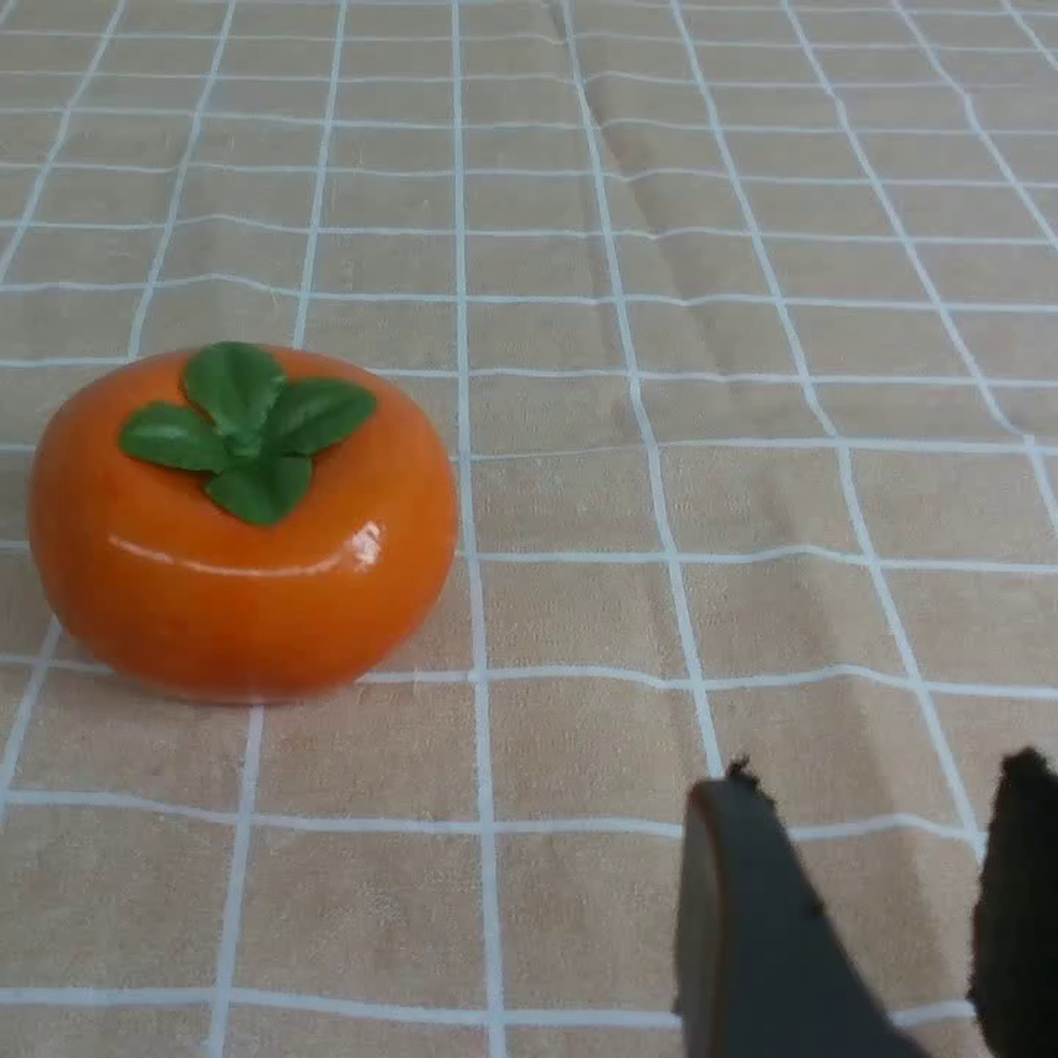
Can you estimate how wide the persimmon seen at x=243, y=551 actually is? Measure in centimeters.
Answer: 8.7
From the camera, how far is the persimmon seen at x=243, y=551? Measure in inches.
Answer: 10.0
